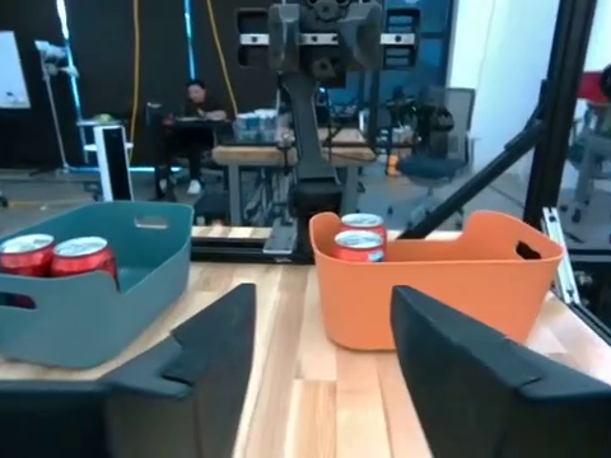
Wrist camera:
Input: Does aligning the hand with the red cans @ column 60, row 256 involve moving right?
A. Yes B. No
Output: B
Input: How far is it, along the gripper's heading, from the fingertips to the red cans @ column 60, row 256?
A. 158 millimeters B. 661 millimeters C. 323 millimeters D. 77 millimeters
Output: C
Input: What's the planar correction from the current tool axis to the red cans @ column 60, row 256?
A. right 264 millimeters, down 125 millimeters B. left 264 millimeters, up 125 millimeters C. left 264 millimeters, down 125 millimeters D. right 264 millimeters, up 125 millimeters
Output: C
